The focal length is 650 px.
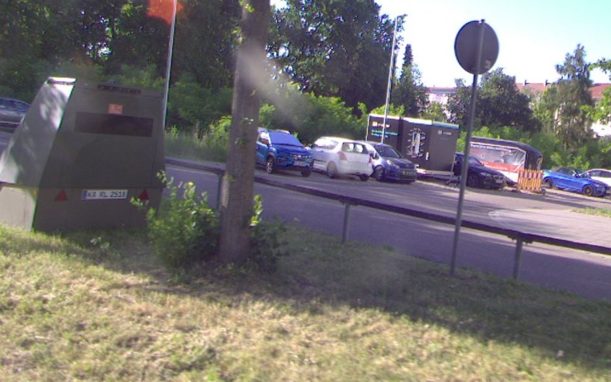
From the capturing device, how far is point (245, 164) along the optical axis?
6264mm

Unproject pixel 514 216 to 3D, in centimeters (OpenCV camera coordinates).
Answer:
(581, 71, 1730)

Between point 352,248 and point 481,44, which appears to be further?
point 352,248

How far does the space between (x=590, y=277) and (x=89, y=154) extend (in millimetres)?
6846

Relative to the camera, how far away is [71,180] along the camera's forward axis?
762 centimetres

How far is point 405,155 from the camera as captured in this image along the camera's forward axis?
1147 inches

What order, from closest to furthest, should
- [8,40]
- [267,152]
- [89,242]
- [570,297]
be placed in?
[570,297]
[89,242]
[267,152]
[8,40]

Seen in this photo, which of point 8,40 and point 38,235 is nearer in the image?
point 38,235

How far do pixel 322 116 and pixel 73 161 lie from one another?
35130mm

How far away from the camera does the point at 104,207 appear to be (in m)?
7.97

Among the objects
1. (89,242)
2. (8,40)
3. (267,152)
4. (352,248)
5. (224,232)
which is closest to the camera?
(224,232)

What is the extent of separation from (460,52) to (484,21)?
0.44 meters

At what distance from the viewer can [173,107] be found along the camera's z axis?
4075cm

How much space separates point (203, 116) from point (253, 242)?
3381 cm

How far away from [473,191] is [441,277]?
21200mm

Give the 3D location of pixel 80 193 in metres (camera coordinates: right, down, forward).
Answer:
(-2.45, 0.02, 7.74)

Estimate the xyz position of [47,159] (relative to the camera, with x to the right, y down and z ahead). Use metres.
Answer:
(-2.66, -0.34, 7.38)

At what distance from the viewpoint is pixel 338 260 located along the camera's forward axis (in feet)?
24.9

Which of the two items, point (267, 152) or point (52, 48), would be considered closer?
point (267, 152)

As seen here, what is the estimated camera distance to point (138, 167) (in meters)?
8.04

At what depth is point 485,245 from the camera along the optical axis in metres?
11.0

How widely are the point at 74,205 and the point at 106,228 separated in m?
0.50

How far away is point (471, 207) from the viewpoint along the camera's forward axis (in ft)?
64.1
